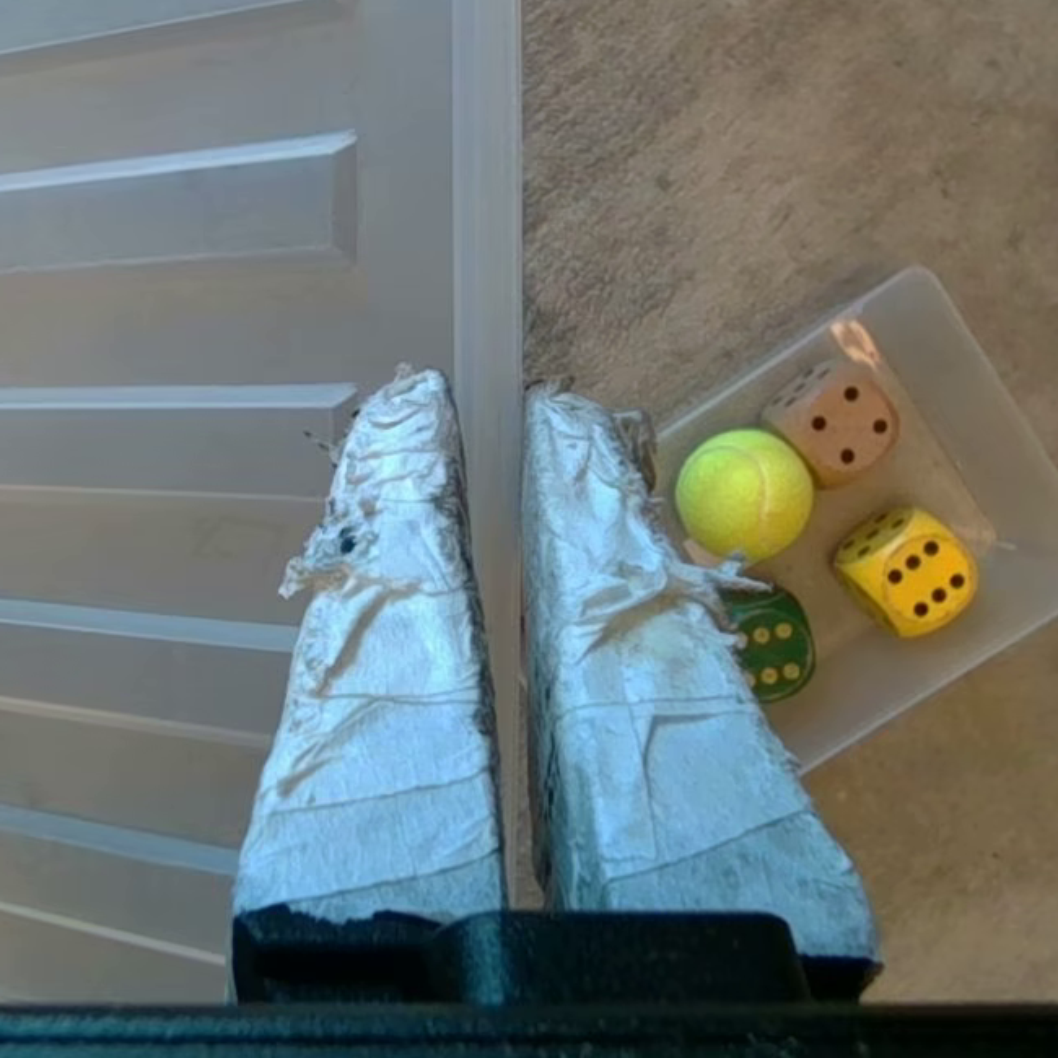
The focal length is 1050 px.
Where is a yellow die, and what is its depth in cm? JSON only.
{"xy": [904, 567], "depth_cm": 50.4}
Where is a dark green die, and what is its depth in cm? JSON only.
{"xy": [773, 637], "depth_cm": 50.8}
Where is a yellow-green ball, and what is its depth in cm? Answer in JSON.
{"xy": [744, 485], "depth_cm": 49.3}
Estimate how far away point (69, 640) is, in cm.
16.7
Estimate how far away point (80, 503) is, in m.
0.165
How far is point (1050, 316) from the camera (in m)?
0.538
